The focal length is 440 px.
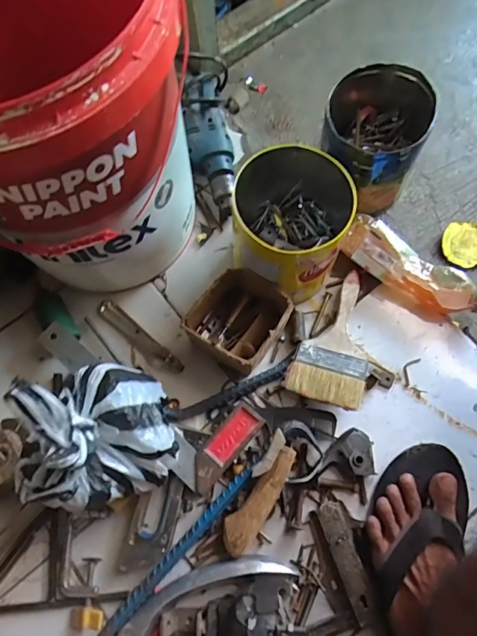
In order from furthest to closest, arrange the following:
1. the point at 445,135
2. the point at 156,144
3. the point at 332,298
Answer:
the point at 445,135
the point at 332,298
the point at 156,144

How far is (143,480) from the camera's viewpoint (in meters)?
0.49

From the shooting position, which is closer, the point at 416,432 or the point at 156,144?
the point at 156,144

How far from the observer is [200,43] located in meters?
0.71

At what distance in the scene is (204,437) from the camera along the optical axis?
1.852 feet

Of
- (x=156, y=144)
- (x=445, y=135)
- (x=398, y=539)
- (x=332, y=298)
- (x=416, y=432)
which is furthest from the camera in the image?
(x=445, y=135)

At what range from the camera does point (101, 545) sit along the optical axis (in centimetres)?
53.6

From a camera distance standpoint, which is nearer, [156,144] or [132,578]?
[156,144]

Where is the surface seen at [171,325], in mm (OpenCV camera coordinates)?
(-98, 10, 642)

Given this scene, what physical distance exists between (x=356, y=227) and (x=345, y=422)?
10.56 inches

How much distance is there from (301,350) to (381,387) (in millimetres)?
121

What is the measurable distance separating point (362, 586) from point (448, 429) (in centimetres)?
22.4

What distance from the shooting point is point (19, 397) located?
0.41 m

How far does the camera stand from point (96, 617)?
1.665 feet

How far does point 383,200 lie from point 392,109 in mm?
138

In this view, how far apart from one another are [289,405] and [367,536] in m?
0.18

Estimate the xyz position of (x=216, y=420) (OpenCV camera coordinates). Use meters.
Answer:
(-0.030, 0.138, 0.585)

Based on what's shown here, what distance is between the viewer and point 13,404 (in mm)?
410

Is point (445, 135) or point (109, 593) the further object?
point (445, 135)

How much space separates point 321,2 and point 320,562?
3.079ft

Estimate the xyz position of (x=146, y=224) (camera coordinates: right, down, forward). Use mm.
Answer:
(-110, -113, 524)

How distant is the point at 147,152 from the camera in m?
0.43

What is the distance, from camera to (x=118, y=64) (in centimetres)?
33.0
